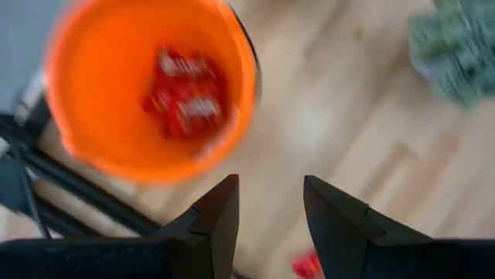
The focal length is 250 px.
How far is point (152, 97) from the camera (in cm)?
29.3
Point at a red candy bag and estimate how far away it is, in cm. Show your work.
Location: (182, 101)
Edge pixels: (179, 135), (191, 56)
Apparent size = √((191 - 179)² + (135 - 56)²) = 80 px
Real size ≈ 9.3 cm
Depth = focal length × real size / apparent size = 250 × 9.3 / 80 = 29.1 cm
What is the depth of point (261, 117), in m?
0.340
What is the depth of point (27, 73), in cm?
31.9
